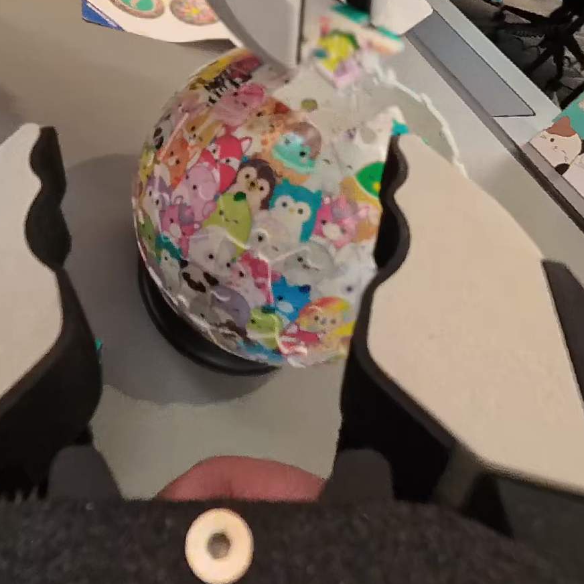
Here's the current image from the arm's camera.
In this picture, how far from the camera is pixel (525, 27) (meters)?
roughly 2.545 meters
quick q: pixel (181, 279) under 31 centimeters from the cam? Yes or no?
yes
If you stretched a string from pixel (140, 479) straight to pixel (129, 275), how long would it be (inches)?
roughly 3.3 inches
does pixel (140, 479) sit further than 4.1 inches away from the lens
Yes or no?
yes
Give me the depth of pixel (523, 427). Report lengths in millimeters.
roughly 72 millimeters
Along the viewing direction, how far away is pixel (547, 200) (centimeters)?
roughly 49.0 centimeters
